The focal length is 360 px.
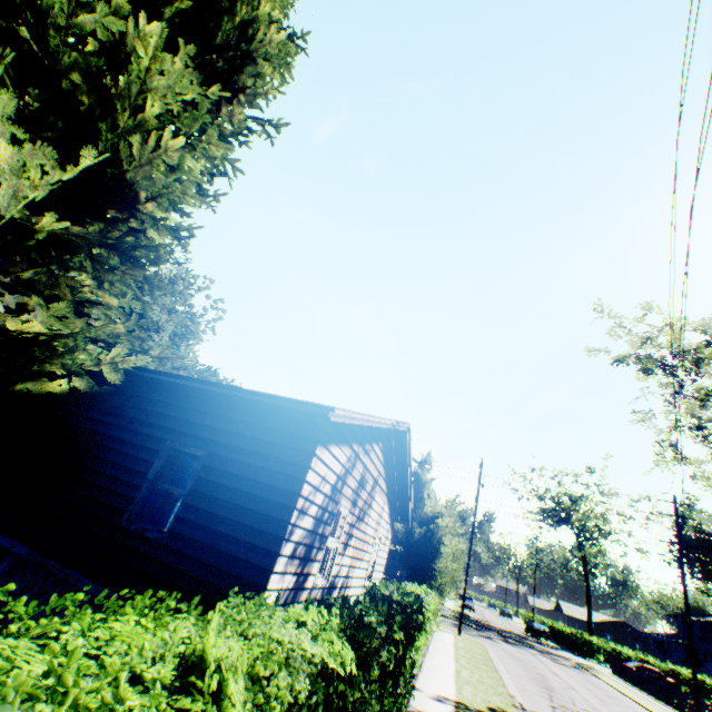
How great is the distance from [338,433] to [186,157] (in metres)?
6.77

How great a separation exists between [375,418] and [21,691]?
20.6ft

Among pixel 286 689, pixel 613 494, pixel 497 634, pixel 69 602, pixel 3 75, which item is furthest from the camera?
pixel 613 494

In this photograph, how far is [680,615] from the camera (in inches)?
2148

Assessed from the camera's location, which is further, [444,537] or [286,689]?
[444,537]

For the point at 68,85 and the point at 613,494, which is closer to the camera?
the point at 68,85

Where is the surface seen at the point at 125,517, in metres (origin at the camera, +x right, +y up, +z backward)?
(-4.17, -2.92, -6.43)

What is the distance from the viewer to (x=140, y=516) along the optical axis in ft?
49.2

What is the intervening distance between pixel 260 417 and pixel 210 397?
107 cm

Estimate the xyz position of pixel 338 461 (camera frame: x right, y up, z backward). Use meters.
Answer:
(-0.36, -2.20, -7.45)

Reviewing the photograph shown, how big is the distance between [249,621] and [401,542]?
1833 centimetres

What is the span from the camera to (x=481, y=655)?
18.5 meters

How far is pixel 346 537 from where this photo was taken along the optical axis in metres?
8.73

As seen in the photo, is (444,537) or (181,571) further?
(444,537)

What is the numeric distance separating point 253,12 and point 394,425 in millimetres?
11546

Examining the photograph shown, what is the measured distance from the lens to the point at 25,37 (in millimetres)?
5797

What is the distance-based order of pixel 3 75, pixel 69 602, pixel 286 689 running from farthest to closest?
pixel 3 75 > pixel 286 689 > pixel 69 602

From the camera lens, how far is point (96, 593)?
5.74 m

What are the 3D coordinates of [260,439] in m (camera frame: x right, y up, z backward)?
(-1.78, -1.57, -6.66)

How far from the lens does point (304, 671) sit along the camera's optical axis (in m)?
3.00

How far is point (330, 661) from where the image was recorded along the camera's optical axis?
342cm

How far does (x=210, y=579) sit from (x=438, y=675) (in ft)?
35.7

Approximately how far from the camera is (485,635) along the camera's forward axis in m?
29.0
